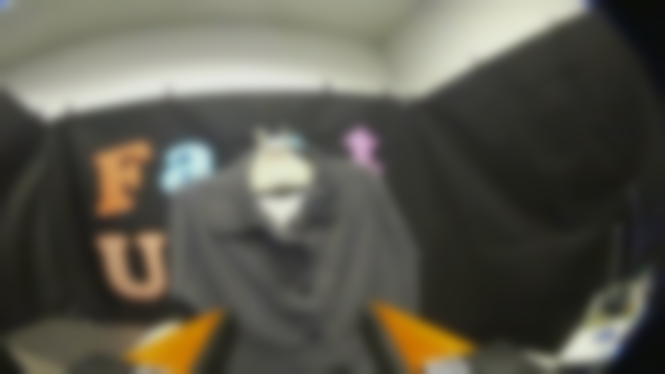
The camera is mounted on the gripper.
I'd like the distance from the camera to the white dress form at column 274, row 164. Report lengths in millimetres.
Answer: 496 mm.
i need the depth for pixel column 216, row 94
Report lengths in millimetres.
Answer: 1158 mm.
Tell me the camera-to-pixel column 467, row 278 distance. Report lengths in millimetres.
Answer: 1151 mm.
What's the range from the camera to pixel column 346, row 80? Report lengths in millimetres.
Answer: 2060 mm.
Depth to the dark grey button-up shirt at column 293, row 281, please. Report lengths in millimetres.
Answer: 410 mm.
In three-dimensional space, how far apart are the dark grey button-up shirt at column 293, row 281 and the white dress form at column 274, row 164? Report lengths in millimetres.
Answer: 254 mm.
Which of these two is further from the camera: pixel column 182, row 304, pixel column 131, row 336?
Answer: Pixel column 131, row 336.
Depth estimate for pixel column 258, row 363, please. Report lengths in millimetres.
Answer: 335 mm.
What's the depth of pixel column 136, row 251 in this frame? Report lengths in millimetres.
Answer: 831 mm.
